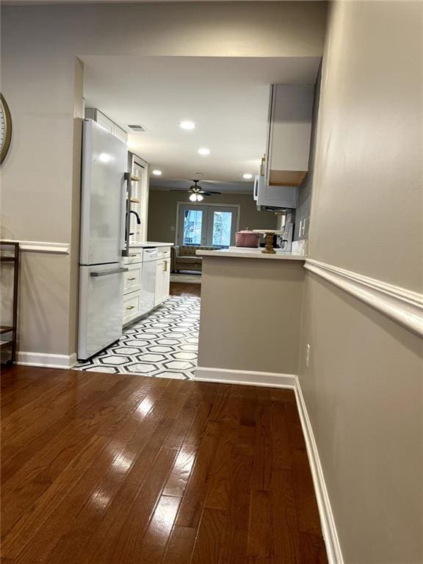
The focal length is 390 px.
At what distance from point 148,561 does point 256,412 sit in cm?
119

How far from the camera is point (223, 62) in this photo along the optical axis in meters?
2.57

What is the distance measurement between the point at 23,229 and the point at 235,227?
29.3ft

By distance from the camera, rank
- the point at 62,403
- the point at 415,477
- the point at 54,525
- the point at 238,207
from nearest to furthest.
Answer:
the point at 415,477 → the point at 54,525 → the point at 62,403 → the point at 238,207

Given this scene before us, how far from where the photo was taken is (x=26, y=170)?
273cm

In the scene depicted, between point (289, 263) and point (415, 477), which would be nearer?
point (415, 477)

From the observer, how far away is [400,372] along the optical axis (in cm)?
74

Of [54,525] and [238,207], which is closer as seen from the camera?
[54,525]

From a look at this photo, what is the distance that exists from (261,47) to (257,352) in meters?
1.99

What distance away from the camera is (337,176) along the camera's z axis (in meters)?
1.58

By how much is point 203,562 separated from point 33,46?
310 centimetres

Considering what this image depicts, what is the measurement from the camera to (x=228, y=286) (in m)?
2.66

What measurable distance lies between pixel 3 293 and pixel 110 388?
1.12 m

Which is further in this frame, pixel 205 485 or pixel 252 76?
pixel 252 76

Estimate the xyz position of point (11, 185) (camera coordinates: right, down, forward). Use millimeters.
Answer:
(-1420, -685, 2752)

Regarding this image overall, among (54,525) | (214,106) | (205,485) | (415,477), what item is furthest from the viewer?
(214,106)

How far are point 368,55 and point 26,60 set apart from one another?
245 centimetres

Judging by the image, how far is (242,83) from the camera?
291 centimetres

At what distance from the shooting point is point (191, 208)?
1150cm

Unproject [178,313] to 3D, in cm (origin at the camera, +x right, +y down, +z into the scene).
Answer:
(-44, 42, 507)

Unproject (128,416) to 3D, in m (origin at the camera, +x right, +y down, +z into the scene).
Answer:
(-0.45, 0.72, 2.10)

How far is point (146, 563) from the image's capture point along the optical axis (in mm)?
1133

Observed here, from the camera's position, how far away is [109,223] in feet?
10.4
